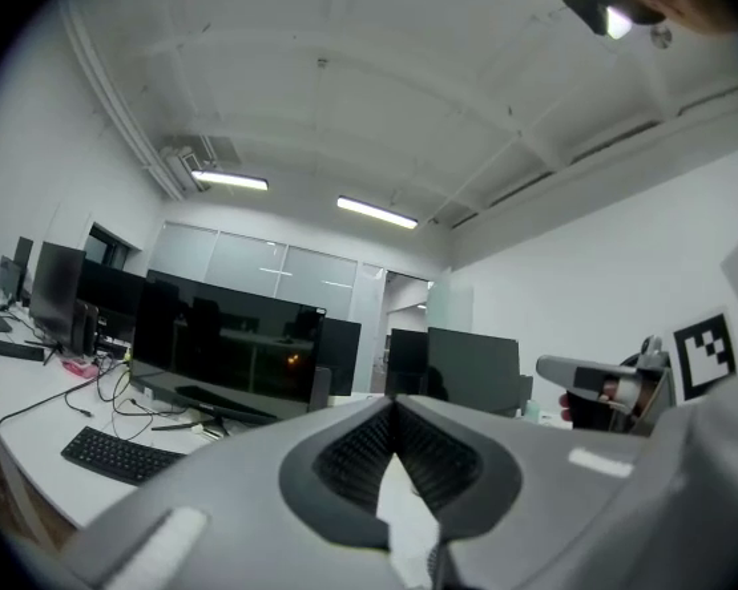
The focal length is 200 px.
> The point at 334,194 — depth, in cm? A rough figure will do.
329
> Along the viewing direction, how far away is the point at 251,190, in cm? A rough figure will do.
294
> Tell me by how much the point at 303,295 is farther from the camera than the point at 567,306. (Unit: cm) A rough figure will do.
149
> Please tell me the depth of the point at 359,310 as seen from the camera. (Unit: cm) A rough figure will do.
308
> In three-dimensional space, how far apart are the point at 298,193 and the point at 567,306, in cm? A rough figure will do.
396
> In this picture, how far from the camera is the point at 298,193, in cm? A rough figure will do.
313
> Depth estimate for the point at 362,310, please. (Unit: cm) A rough figure will do.
309
